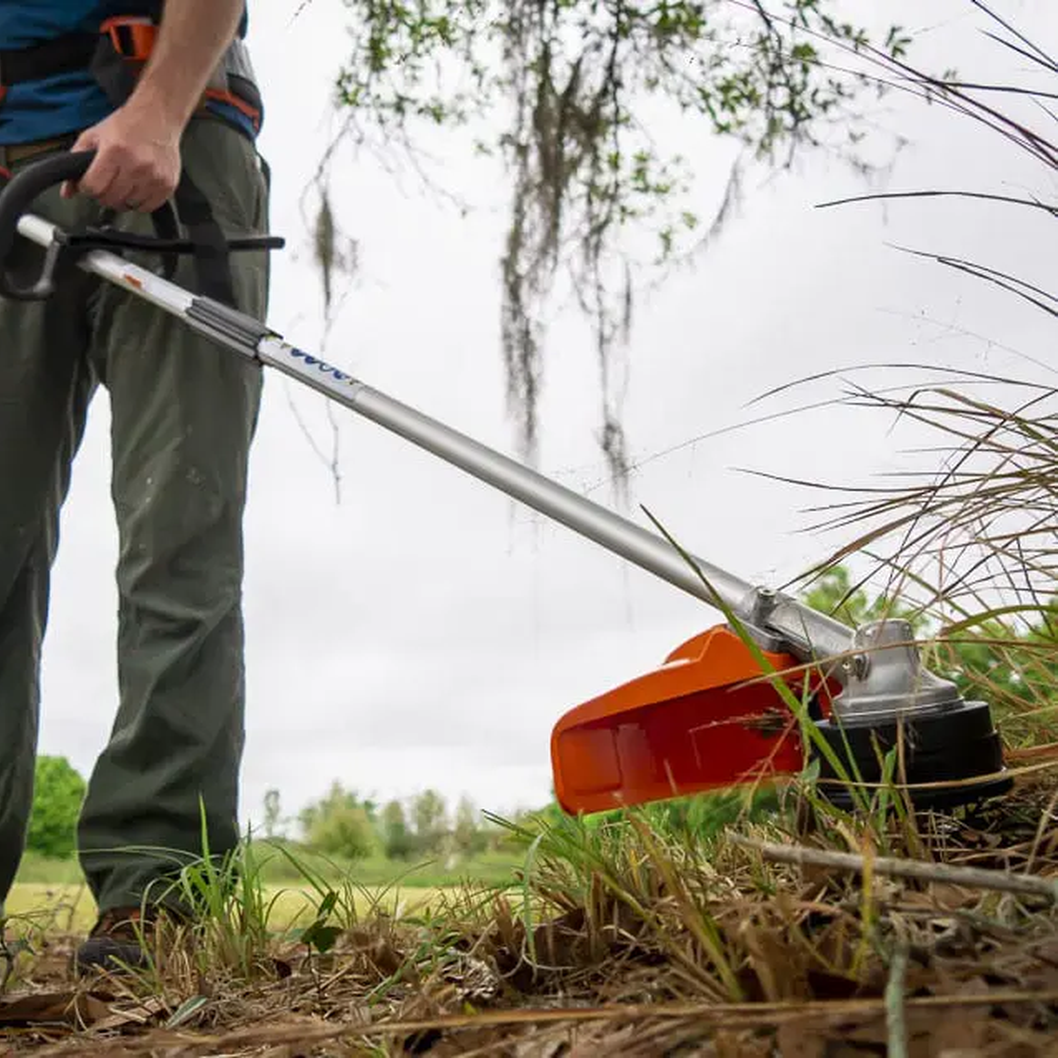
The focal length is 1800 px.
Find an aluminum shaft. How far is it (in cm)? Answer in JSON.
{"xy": [463, 453], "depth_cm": 206.3}
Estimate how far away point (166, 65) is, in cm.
236.8
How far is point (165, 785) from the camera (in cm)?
235.8
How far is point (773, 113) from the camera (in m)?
3.849
